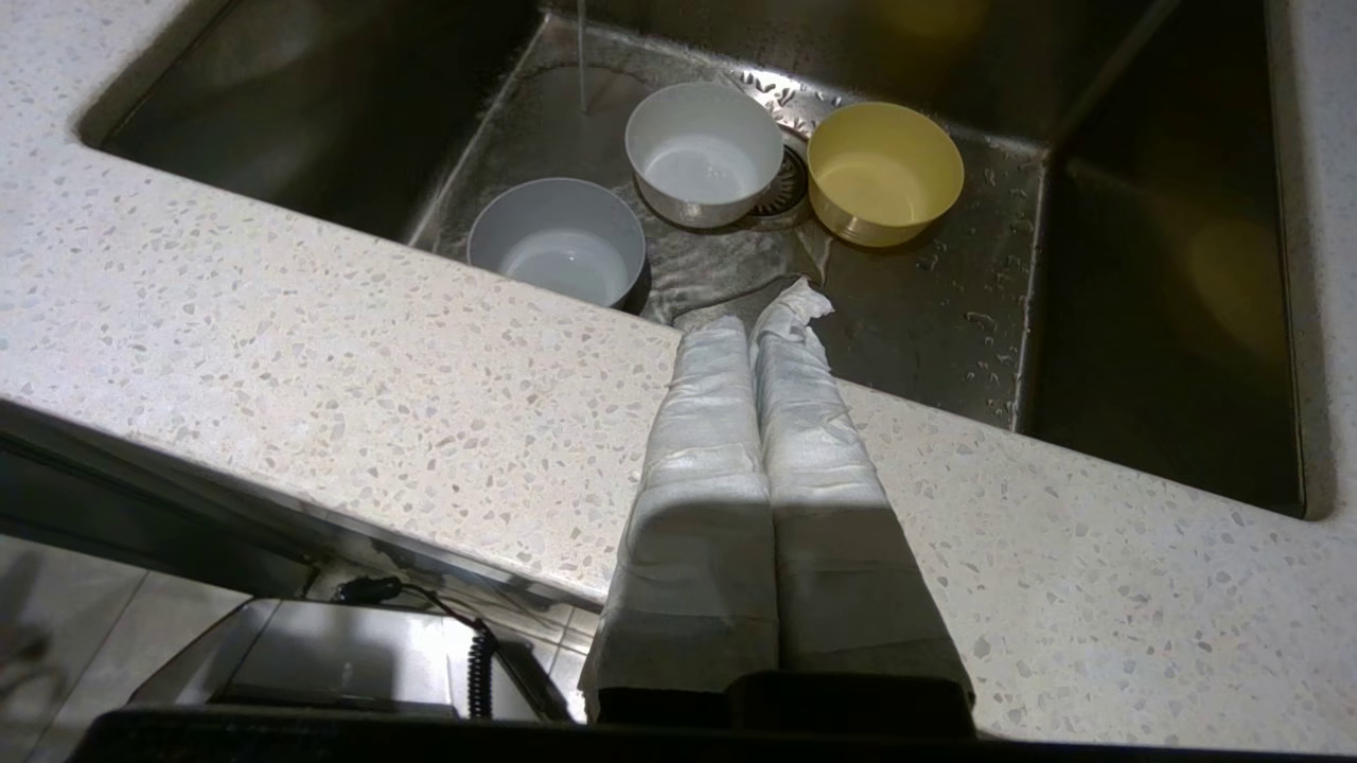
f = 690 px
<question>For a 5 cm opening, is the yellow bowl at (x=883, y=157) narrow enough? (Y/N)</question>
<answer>N</answer>
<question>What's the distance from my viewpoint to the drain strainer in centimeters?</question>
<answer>55.9 cm</answer>
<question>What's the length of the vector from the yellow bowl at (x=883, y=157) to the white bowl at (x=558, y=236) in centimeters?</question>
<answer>26.9 cm</answer>
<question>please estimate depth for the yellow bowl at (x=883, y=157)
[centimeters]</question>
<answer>55.1 cm</answer>
